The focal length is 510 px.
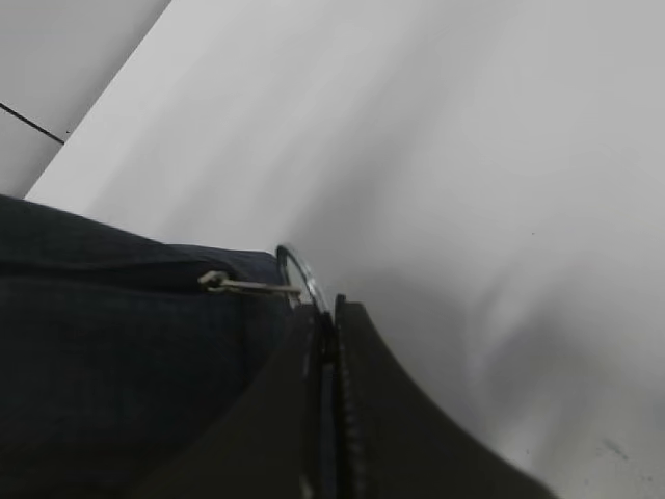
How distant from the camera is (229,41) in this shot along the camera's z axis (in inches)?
19.34

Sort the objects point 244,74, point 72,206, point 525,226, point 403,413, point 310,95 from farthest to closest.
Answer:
1. point 72,206
2. point 244,74
3. point 310,95
4. point 525,226
5. point 403,413

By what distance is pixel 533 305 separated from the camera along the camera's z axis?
0.19m

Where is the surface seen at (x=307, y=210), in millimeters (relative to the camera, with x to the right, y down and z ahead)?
(-16, -12, 298)

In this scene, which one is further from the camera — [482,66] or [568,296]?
[482,66]

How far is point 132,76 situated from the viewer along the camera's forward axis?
0.63 metres

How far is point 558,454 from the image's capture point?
0.16 meters

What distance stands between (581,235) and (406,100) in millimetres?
136

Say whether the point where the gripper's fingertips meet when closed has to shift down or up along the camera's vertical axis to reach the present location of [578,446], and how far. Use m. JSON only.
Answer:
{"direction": "down", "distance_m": 0.040}

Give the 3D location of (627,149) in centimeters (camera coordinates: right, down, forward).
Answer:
(11.0, -3.1, 19.4)

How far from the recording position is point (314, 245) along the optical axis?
279mm

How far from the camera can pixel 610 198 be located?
0.617 feet

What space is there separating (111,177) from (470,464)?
0.52m

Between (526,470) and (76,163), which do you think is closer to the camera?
(526,470)

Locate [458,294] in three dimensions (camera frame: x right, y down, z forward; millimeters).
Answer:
(50, 26, 206)

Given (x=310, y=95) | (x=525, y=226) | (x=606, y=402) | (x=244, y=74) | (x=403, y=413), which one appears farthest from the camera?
(x=244, y=74)

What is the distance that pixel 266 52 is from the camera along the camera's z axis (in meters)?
0.43

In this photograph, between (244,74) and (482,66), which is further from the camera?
(244,74)

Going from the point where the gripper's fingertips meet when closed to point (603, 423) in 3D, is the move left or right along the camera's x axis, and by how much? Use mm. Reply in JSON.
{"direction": "right", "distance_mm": 82}

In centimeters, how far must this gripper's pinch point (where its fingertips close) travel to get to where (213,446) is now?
5.8

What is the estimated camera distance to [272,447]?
6.5 cm

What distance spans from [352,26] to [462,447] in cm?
34.6

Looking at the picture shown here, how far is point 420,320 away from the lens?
0.21 metres

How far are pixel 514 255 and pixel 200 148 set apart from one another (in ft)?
0.97

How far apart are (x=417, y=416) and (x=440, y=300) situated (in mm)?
140

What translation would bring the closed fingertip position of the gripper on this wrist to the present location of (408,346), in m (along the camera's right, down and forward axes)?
(0.031, 0.022, 0.087)

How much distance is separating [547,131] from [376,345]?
16.4cm
